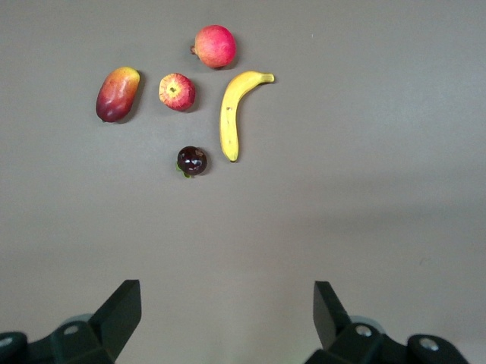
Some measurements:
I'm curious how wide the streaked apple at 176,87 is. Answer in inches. 2.7 inches
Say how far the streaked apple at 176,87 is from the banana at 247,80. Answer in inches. 5.4 inches
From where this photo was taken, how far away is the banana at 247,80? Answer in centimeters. 58.1 centimeters
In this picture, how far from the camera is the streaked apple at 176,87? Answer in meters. 0.560 meters
